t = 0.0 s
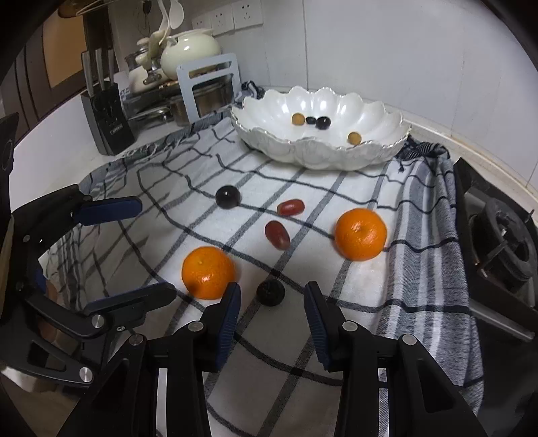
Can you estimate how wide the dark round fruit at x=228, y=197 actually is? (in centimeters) approximately 3.0cm
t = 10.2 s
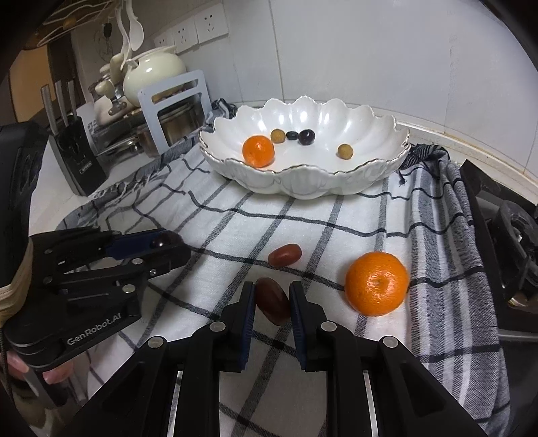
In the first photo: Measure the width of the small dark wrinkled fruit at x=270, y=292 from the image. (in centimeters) approximately 2.4cm
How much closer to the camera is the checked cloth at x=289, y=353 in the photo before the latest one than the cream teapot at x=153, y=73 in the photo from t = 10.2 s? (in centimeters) 15.3cm
